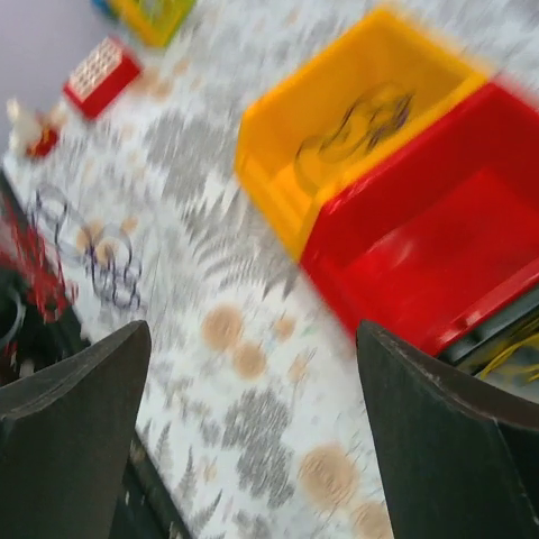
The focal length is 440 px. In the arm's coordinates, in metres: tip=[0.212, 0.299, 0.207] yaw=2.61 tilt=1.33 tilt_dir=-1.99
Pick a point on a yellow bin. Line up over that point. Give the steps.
Yellow bin: pixel (384, 81)
Spot straight below the gripper: (366, 408)
Gap right in the image ~ 0.047 m
Gap up in the image ~ 0.265 m
Image right, in the arm's axes = (cos(yaw), sin(yaw)) = (cos(2.61), sin(2.61)) = (-0.862, 0.507)
Image up, in the arm's axes = (-sin(yaw), cos(yaw)) = (-0.507, -0.862)
Move = gap right * image right + gap up * image up = 0.047 * (-0.862, 0.507) + 0.265 * (-0.507, -0.862) = (-0.175, -0.205) m
New position = tip + move = (0.212, 0.299) + (-0.175, -0.205) = (0.037, 0.094) m
Length of the move = sqrt((-0.175)**2 + (-0.205)**2) = 0.270 m
Lined up already (within 0.02 m)? 0.270 >= 0.02, so no
